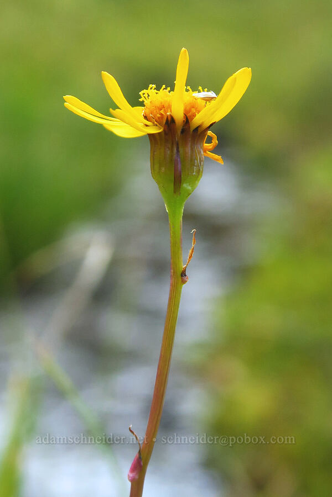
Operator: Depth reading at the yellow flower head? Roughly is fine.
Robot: Approximately 0.11 m.
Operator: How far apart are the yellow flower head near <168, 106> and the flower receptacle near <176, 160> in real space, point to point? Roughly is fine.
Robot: Approximately 0.01 m.
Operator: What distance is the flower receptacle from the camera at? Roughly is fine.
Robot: Approximately 0.10 m.
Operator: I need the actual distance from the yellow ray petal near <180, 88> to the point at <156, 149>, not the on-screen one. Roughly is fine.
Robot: Approximately 0.01 m.
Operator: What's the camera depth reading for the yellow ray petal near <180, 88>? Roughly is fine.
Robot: Approximately 0.10 m.
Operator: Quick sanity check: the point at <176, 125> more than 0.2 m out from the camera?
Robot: Nope.
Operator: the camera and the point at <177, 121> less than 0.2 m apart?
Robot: Yep.
